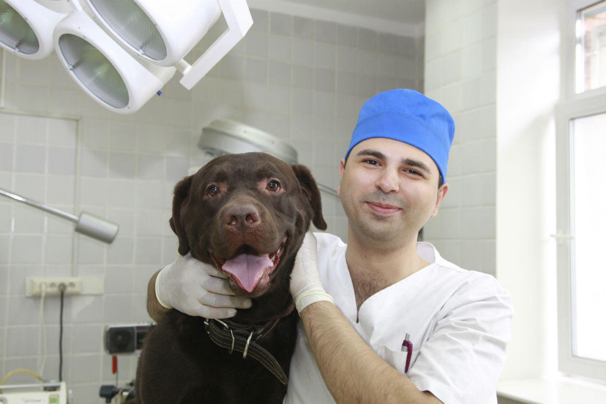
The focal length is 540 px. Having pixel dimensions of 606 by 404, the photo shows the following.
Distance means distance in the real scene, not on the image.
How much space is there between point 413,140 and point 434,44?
177cm

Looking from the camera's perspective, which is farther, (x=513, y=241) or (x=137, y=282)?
(x=137, y=282)

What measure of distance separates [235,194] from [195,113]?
2253 millimetres

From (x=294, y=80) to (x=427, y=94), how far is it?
3.38ft

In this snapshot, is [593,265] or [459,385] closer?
[459,385]

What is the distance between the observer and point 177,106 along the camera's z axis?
11.0ft

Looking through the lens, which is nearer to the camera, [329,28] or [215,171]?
[215,171]

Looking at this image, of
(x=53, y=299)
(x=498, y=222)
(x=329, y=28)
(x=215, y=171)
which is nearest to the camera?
(x=215, y=171)

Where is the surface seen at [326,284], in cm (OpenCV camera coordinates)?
(7, 24, 153)

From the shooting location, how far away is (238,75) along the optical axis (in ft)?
11.6

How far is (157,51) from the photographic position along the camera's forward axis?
1.26 metres

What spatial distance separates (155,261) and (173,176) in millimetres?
535

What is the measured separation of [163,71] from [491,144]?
1.72 metres

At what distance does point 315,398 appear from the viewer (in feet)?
4.33

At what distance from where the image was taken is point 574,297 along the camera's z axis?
8.63 feet

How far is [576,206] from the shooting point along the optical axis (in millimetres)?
2641

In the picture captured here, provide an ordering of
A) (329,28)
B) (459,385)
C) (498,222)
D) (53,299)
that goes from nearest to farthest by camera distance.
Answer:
(459,385) < (498,222) < (53,299) < (329,28)

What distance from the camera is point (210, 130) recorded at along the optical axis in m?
2.60

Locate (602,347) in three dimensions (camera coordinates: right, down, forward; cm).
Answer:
(140, 68, 251)

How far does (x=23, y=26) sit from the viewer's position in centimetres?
139

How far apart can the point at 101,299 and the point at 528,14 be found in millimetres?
2777

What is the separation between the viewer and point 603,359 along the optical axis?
2.50 m

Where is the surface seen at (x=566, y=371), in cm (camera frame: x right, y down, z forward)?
(128, 82, 262)
